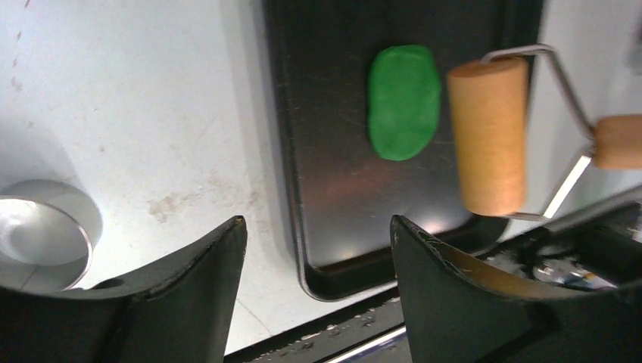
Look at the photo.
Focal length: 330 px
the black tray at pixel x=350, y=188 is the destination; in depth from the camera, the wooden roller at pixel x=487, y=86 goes farther
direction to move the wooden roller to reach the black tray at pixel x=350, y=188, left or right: left
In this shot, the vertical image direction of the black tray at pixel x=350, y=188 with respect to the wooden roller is down.
